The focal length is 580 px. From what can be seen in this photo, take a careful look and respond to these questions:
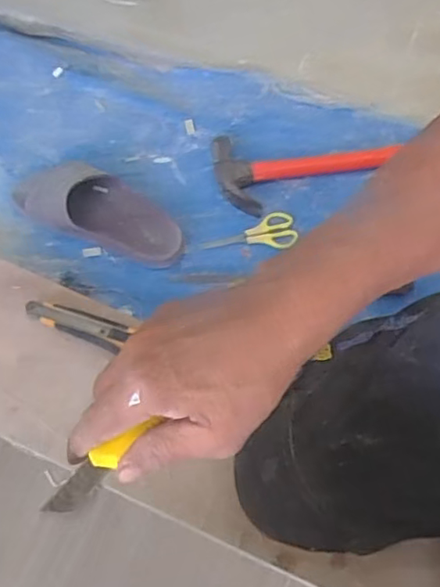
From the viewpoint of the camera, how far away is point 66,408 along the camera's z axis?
61.5 centimetres

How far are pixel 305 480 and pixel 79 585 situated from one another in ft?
0.706

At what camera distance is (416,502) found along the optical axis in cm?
44.3

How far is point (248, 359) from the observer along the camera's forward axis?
30.0cm

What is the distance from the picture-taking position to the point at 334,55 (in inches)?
36.10

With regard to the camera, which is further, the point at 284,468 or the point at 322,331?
the point at 284,468

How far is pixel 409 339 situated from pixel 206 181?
0.440 m

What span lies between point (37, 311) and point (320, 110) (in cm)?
50.6

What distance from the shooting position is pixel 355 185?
80.9 cm

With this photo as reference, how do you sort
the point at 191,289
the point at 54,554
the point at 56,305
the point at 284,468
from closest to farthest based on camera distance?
the point at 54,554, the point at 284,468, the point at 56,305, the point at 191,289

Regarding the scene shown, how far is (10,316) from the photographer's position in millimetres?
669

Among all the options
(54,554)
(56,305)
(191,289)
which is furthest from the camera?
(191,289)

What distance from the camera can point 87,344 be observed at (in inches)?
25.35

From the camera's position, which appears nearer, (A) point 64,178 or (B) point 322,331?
(B) point 322,331

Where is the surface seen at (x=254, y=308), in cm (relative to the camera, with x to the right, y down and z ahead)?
(1.8, 0.8, 31.1)

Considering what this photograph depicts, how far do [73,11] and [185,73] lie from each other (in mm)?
235

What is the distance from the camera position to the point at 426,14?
94.9cm

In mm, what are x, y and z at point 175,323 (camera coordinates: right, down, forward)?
(-25, 17, 322)

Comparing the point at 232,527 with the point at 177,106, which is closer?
the point at 232,527

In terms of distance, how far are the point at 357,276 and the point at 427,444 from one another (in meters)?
0.195

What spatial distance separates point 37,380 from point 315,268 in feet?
1.410

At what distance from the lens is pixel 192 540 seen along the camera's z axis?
308 millimetres

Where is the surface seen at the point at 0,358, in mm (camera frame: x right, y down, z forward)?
(-252, 75, 648)
